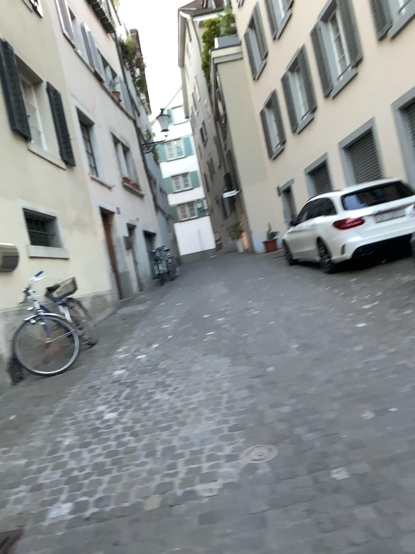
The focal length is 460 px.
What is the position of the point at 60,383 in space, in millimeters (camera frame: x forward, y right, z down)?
(4492, -1420, 1089)

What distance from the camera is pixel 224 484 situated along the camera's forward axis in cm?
221

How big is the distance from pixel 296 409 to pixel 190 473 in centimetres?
83

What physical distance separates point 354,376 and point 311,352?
0.72m

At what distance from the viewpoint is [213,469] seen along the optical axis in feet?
7.75

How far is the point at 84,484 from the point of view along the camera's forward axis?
2.50m

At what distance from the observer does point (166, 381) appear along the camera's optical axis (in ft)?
12.9

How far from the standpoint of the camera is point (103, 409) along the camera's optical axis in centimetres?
355

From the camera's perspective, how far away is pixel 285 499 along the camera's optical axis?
2012 mm

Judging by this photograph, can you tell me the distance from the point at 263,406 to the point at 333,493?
3.41 ft

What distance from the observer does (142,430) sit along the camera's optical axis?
119 inches

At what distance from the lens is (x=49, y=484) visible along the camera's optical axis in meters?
2.59

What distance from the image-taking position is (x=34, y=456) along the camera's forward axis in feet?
9.80

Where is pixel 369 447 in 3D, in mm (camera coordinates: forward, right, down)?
(2258, 798, 865)

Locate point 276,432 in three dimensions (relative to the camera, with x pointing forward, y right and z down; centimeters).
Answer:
(261, 40, 91)
